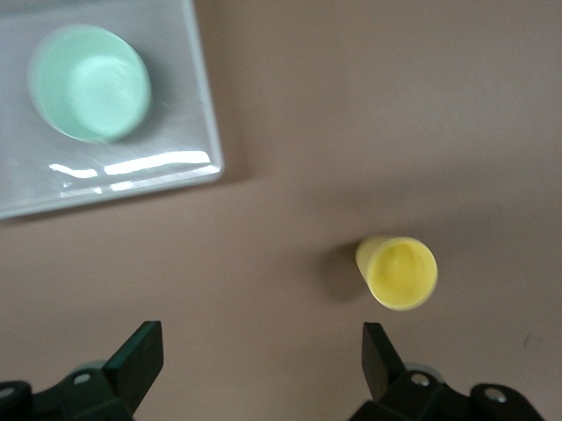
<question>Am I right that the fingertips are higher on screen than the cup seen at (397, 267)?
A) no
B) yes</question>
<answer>A) no</answer>
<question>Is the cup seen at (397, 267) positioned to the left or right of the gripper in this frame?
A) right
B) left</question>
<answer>A) right</answer>
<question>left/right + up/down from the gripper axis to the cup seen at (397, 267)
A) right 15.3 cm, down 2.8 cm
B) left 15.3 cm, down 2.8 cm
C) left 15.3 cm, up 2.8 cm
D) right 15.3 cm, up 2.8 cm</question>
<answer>A) right 15.3 cm, down 2.8 cm</answer>
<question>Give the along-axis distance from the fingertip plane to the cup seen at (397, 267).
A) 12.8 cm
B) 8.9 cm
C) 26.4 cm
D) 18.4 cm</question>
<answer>C) 26.4 cm</answer>
